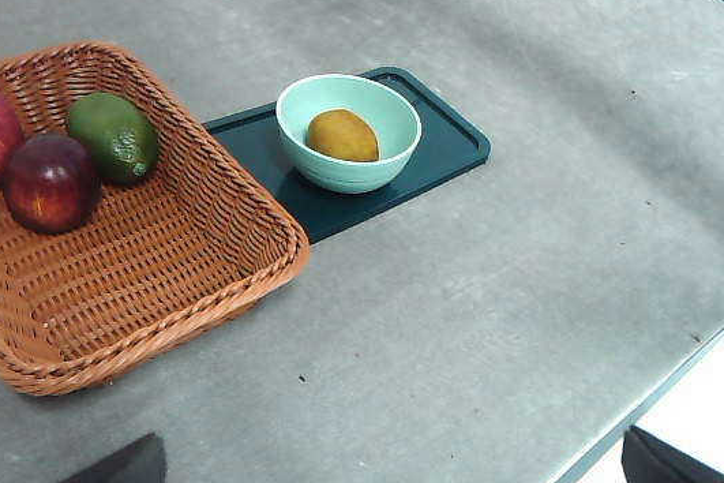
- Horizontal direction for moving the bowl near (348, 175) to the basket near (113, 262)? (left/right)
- Left
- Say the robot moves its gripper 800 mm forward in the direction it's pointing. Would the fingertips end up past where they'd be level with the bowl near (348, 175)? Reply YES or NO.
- YES
